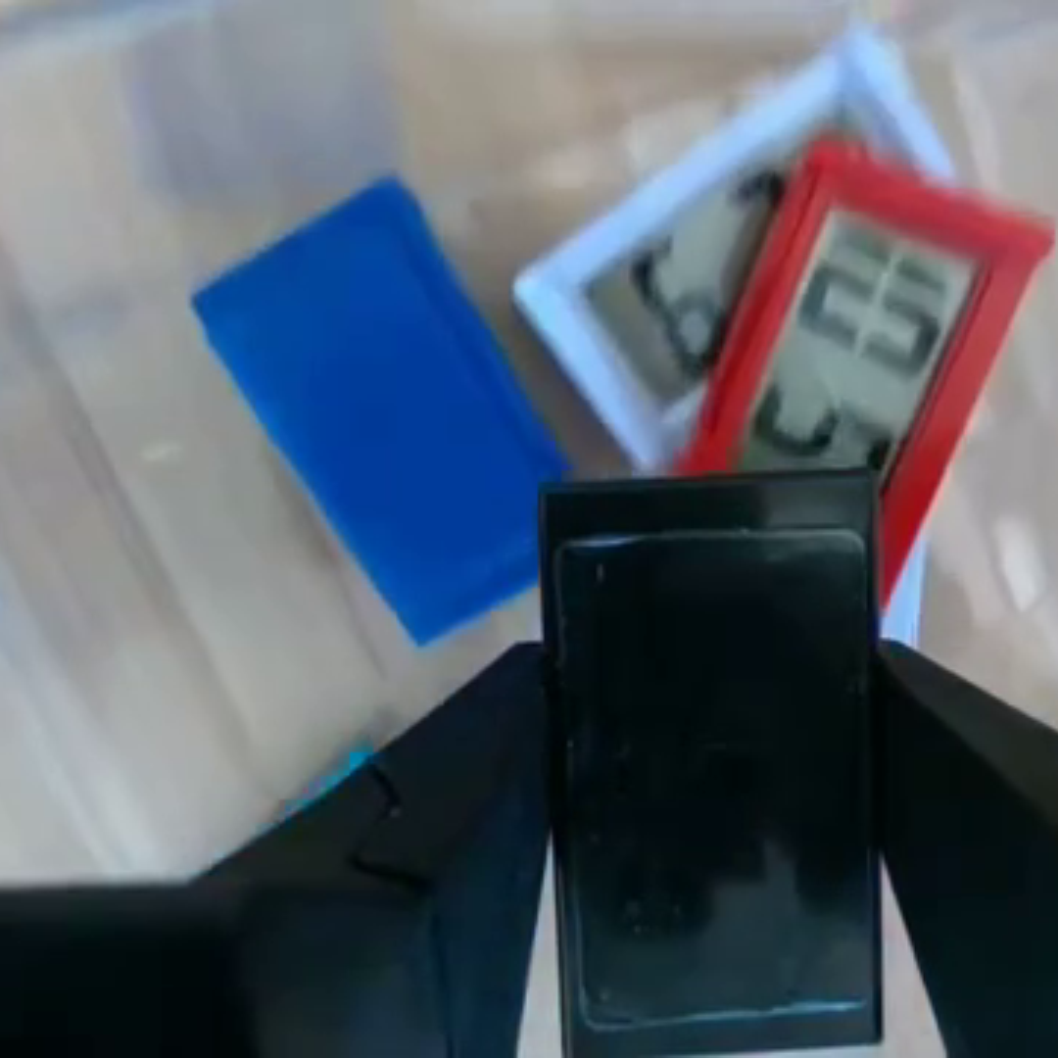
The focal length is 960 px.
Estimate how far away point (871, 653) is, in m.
0.097
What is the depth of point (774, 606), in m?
0.096
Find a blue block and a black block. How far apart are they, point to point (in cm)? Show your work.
Blue block: at (371, 398), depth ≈ 14.0 cm
Black block: at (712, 771), depth ≈ 9.7 cm
Difference across the image ≈ 6.4 cm
Depth difference = 14.0 - 9.7 = 4.3 cm
Distance = √(difference across the image² + depth difference²) = √(6.4² + 4.3²) = 7.7 cm
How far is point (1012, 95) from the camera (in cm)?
15.7
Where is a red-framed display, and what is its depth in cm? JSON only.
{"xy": [868, 333], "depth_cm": 12.8}
